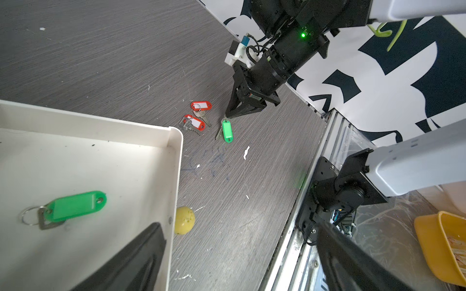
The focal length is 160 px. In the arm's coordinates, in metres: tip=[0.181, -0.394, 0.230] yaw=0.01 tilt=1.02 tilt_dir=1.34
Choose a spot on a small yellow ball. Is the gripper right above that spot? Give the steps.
Small yellow ball: pixel (184, 220)
Where the gripper would land: (190, 235)
Offset right in the picture ≈ -0.022 m
Offset up in the picture ≈ 0.012 m
Picture right, in the arm's axes = (cos(yaw), sin(yaw)) = (cos(0.01), sin(0.01)) = (1.000, 0.010)
Picture up, in the arm's axes = (-sin(yaw), cos(yaw)) = (-0.010, 1.000)
Move = offset right × picture right + offset up × picture up = -0.022 × (1.000, 0.010) + 0.012 × (-0.010, 1.000) = (-0.022, 0.012) m
Target = tip + move = (0.181, -0.394) + (-0.022, 0.012) = (0.159, -0.382) m
Distance to move = √((-0.022)² + 0.012²) = 0.025 m
Lined up (within 0.02 m)? 0.025 ≥ 0.02, so no
